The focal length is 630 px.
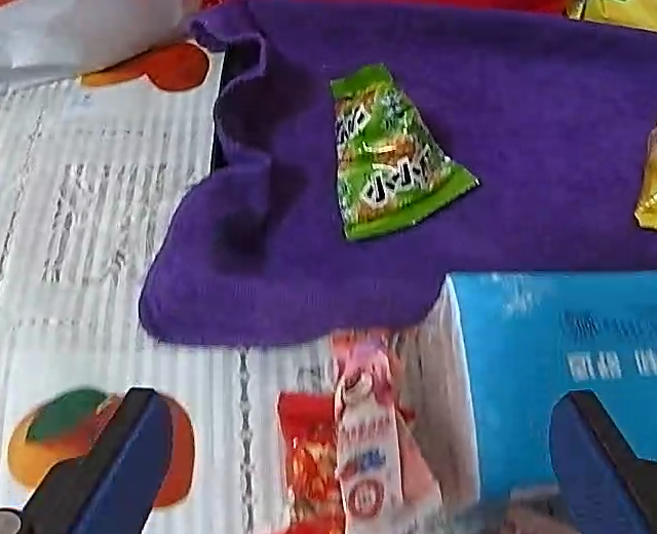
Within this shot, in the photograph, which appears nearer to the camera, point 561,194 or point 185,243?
point 185,243

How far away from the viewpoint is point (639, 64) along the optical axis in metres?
0.38

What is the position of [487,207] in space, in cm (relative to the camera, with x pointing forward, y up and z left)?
(32.1, 3.0, -8.2)

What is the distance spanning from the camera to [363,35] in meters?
0.37

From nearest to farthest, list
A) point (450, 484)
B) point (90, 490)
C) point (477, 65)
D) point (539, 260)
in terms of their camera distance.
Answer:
point (90, 490) < point (450, 484) < point (539, 260) < point (477, 65)

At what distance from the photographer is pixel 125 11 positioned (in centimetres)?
33.8

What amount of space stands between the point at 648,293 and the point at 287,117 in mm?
213

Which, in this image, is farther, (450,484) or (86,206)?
(86,206)

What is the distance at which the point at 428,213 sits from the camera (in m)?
0.31

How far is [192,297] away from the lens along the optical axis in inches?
10.02

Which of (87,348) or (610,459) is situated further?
(87,348)

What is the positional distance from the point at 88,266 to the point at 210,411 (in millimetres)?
96

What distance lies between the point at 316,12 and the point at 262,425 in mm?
245

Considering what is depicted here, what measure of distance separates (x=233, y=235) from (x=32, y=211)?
120 millimetres

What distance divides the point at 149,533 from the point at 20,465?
0.06 metres

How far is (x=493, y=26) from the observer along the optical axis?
372mm

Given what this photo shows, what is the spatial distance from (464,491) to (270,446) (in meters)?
0.08

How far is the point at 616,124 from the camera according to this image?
1.199 ft

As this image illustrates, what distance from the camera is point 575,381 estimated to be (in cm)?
20.8

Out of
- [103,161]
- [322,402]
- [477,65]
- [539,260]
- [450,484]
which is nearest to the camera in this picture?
[450,484]

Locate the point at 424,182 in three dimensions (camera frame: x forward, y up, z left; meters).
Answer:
(0.301, 0.041, -0.046)

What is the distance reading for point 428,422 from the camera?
0.25 m

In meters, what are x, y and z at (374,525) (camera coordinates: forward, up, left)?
(0.181, -0.079, -0.013)
